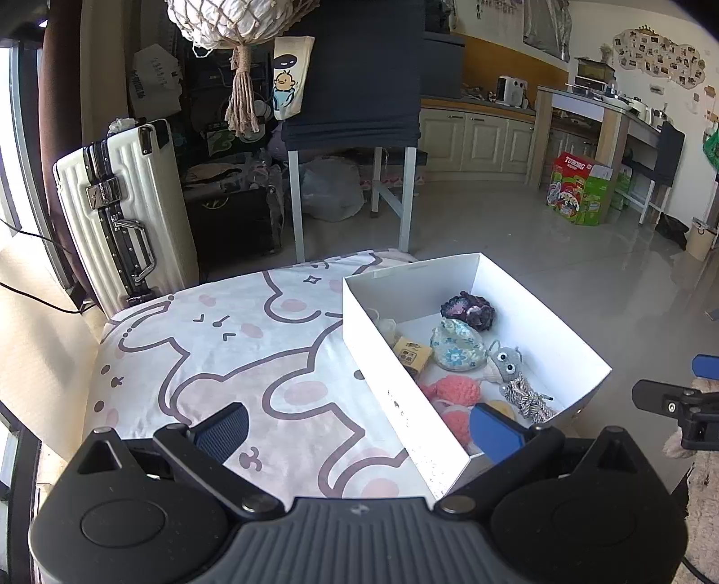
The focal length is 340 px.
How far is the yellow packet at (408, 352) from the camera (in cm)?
50.5
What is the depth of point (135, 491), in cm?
5.5
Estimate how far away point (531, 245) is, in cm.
123.3
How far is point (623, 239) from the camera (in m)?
1.444
